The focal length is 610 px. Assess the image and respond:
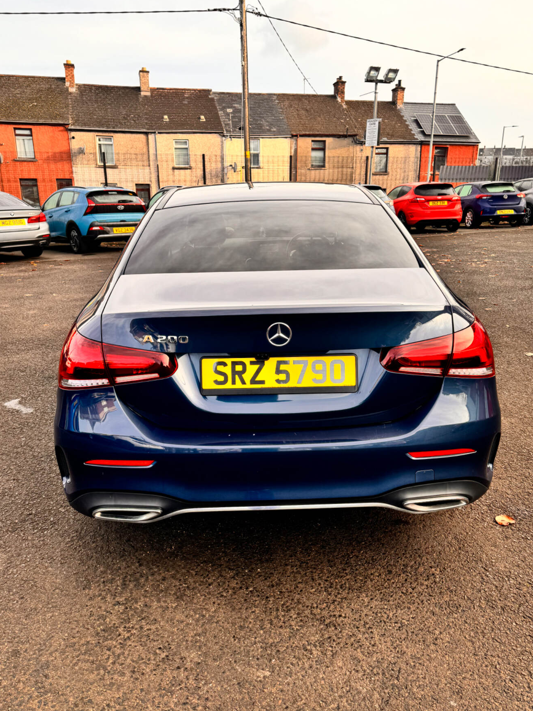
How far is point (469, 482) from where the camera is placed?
225cm

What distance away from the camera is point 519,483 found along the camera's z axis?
3.18 m

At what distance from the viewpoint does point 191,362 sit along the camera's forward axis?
2.11m

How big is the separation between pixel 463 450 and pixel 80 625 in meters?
1.53

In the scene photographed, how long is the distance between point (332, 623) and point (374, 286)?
1246 millimetres

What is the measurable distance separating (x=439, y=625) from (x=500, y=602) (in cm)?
28

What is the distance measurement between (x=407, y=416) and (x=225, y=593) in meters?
0.99

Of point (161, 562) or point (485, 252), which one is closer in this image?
point (161, 562)

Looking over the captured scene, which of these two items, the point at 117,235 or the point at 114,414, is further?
the point at 117,235

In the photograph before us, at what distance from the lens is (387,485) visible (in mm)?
2171

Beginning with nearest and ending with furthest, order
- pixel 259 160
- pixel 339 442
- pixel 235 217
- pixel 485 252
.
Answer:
pixel 339 442, pixel 235 217, pixel 485 252, pixel 259 160

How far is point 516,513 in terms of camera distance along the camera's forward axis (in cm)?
288

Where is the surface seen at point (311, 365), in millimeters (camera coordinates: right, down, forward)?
(157, 35, 2110)

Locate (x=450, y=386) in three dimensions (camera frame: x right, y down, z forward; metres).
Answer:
(0.66, 0.11, 2.18)

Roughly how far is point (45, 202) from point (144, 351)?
16.0 metres

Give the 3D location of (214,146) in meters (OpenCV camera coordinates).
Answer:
(-3.28, -13.26, 38.40)

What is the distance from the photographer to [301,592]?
2.37 meters

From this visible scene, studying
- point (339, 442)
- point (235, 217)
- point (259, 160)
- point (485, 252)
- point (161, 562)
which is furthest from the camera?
point (259, 160)

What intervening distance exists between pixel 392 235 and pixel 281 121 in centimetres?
4063

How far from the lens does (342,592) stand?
7.77ft

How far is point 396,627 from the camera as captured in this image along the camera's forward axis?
218 cm

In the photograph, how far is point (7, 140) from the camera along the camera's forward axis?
35.7 m

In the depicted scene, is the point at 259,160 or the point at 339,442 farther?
the point at 259,160
